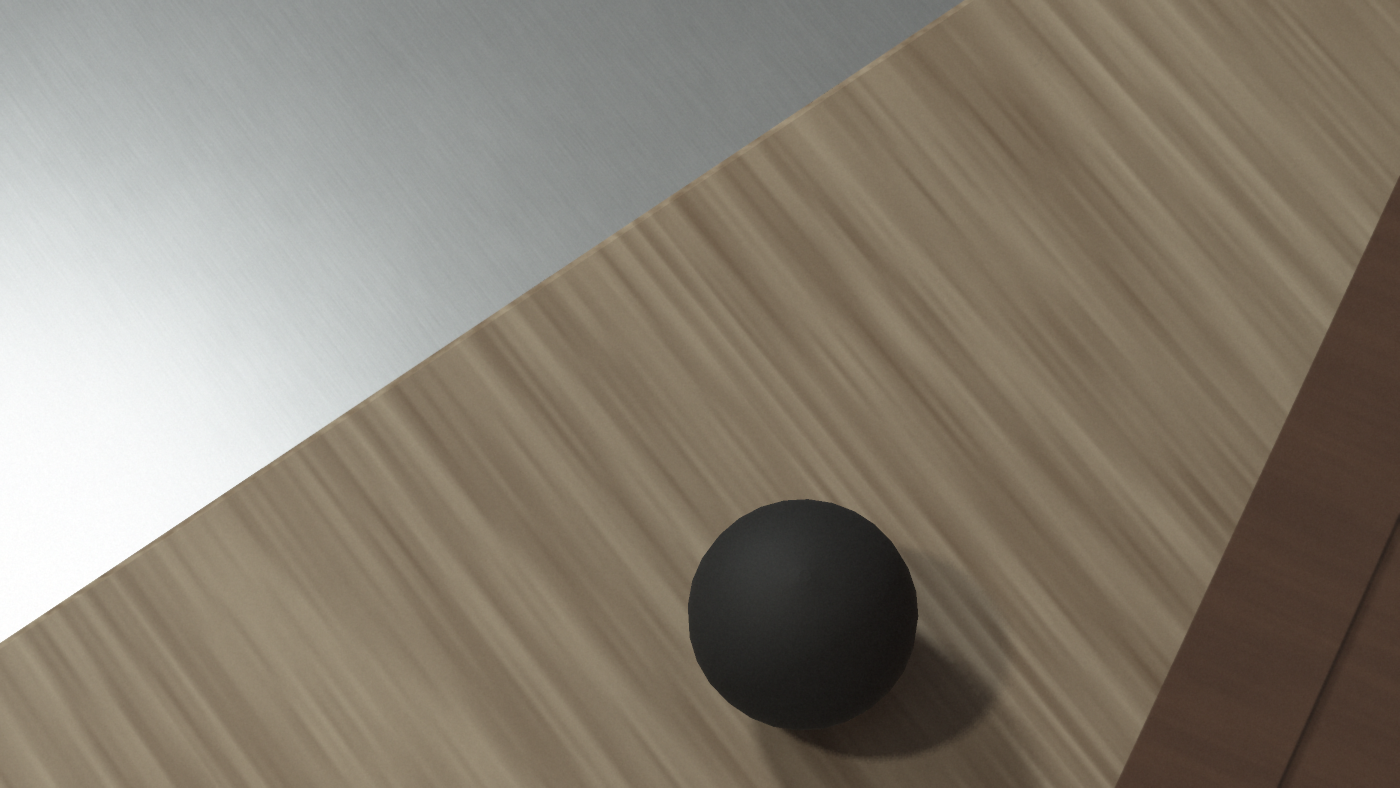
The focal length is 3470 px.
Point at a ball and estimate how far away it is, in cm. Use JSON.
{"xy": [802, 614], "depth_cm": 62.4}
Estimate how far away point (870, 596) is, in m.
0.628
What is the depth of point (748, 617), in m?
0.627
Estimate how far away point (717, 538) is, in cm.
64.3
